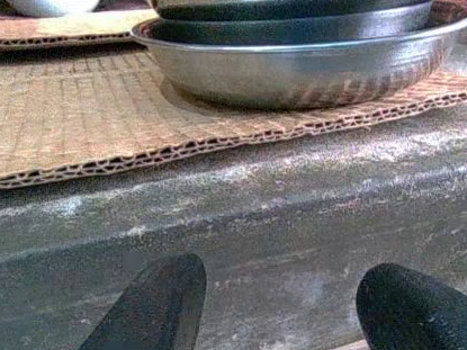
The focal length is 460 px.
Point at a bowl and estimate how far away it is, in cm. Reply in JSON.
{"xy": [330, 73], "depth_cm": 16.4}
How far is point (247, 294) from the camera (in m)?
0.155
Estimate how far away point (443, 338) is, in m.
0.067
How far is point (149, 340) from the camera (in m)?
0.067
